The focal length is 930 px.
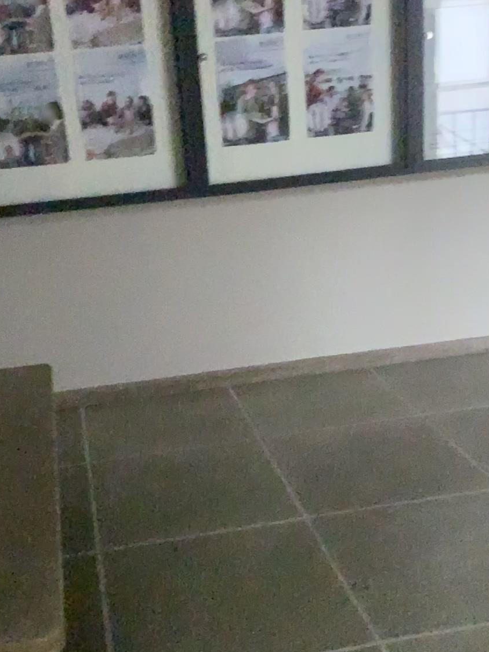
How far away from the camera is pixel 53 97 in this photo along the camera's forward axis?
12.5 ft

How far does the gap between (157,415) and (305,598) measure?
156cm

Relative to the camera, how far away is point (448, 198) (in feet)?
14.1

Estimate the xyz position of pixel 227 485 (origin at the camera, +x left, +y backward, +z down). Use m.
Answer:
(0.06, -3.27, 0.56)

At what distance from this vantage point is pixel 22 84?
3.76 m

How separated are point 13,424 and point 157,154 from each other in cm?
161

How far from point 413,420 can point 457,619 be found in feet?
4.54

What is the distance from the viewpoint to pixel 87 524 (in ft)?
9.91

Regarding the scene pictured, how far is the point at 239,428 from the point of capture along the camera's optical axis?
3.77m

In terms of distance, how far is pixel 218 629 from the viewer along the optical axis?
7.97 ft

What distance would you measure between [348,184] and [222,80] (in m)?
0.73

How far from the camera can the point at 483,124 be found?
13.8ft

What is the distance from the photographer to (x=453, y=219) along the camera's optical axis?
434 cm

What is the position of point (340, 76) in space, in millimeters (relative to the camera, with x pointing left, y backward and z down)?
(-410, -4042, -1069)

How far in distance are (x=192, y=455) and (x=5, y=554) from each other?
62.2 inches

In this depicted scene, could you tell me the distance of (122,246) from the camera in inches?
159

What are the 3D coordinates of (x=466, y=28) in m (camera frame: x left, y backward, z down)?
(-0.96, -4.09, -1.28)
